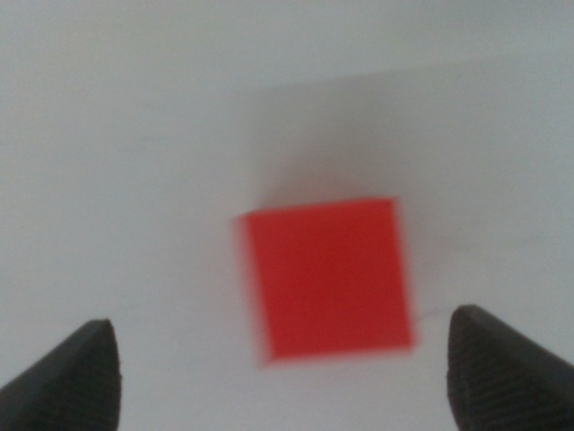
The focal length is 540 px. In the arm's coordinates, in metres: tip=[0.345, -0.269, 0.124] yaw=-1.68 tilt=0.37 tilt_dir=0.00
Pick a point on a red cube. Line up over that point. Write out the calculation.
Red cube: pixel (325, 250)
Going straight down, the gripper lands at: (298, 301)
Offset right in the image ~ 0.010 m
Offset up in the image ~ 0.016 m
Image right, in the arm's axes = (cos(yaw), sin(yaw)) = (cos(-1.68), sin(-1.68)) = (-0.109, -0.994)
Image up, in the arm's axes = (-sin(yaw), cos(yaw)) = (0.994, -0.109)
Move = offset right * image right + offset up * image up = 0.010 * (-0.109, -0.994) + 0.016 * (0.994, -0.109) = (0.015, -0.012) m
New position = tip + move = (0.345, -0.269) + (0.015, -0.012) = (0.360, -0.281) m
Distance to move = sqrt(0.015**2 + (-0.012)**2) = 0.019 m
Lined up to begin with (within 0.02 m)? 0.019 < 0.02, so yes
